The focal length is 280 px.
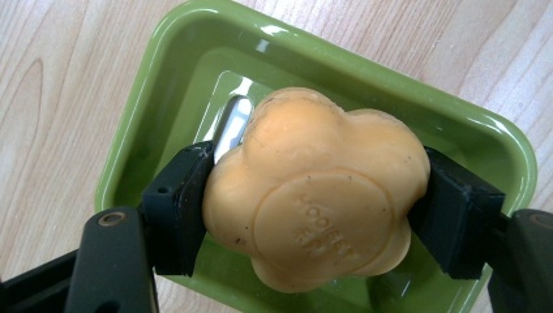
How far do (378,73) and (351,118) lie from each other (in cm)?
2.5

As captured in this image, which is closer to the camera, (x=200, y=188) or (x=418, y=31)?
(x=200, y=188)

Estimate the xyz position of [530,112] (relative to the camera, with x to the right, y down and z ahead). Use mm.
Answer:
(105, -18, 116)

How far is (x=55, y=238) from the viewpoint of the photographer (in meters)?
0.133

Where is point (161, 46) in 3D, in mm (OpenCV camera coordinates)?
(-35, -33, 85)

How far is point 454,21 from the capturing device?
11.4 centimetres

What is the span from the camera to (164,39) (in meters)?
0.085

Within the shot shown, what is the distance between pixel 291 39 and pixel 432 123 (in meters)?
0.054

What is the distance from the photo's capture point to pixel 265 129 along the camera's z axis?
0.061 meters

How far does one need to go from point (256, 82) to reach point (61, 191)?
10.4 cm

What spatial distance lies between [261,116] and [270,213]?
2.2cm

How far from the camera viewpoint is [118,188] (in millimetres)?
93

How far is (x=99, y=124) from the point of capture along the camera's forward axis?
126mm

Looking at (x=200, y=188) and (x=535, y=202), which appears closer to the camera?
(x=200, y=188)

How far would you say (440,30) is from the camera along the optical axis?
0.115 meters

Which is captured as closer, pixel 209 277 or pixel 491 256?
pixel 491 256

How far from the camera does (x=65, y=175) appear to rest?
0.130m

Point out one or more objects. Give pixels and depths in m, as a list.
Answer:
- orange flower-shaped soap bar (317, 191): 0.060 m
- green soap dish (162, 84): 0.091 m
